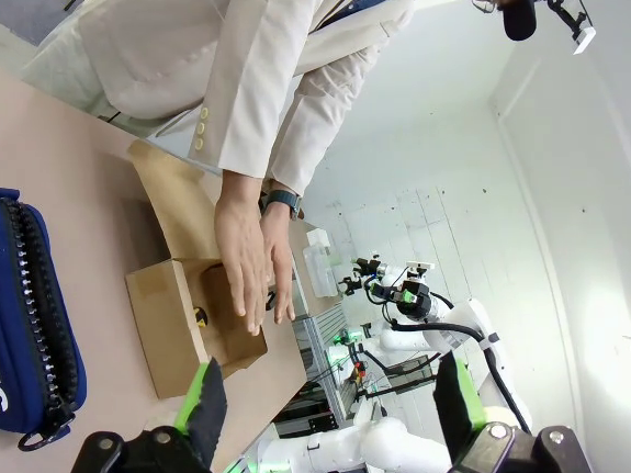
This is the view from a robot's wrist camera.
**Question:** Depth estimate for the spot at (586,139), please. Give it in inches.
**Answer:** 76.6 inches

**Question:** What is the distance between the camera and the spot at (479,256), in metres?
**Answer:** 3.195 metres

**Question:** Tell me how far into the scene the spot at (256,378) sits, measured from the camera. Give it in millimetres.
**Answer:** 816 millimetres

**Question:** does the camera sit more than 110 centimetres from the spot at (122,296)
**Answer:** nope

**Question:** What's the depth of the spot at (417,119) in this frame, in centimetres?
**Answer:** 325.5 centimetres

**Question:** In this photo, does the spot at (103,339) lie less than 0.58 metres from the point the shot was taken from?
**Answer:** yep

